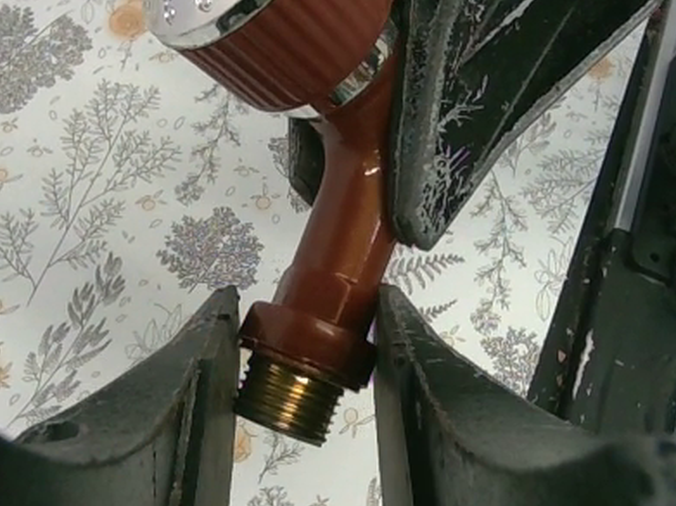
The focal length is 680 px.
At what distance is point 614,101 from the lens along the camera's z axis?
0.500 m

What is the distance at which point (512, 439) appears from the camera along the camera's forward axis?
0.073 meters

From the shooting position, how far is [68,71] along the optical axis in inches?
18.02

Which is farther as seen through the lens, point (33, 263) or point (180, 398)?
point (33, 263)

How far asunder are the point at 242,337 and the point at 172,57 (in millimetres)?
387

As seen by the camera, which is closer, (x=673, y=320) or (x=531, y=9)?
(x=531, y=9)

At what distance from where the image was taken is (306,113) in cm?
12.4

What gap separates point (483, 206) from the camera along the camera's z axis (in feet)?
1.482

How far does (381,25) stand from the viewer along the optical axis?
11.7 cm

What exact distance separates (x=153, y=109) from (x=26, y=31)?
0.114m

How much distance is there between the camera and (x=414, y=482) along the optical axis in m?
0.091

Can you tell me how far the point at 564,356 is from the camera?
418 mm

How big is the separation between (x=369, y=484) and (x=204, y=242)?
17.1 cm

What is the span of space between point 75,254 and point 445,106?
332 mm

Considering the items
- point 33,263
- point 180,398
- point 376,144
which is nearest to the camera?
point 180,398

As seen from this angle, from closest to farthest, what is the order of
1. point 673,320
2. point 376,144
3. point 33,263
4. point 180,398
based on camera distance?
point 180,398 → point 376,144 → point 33,263 → point 673,320

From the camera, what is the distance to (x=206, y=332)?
0.116m

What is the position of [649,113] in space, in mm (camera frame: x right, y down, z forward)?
(227, -102, 494)

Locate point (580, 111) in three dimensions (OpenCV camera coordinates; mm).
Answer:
(176, -104, 493)

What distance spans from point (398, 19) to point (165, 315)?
306 mm

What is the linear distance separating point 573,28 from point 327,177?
0.066m

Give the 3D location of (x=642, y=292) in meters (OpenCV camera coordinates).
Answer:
(0.193, 0.025, 0.436)

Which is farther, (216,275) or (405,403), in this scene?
(216,275)
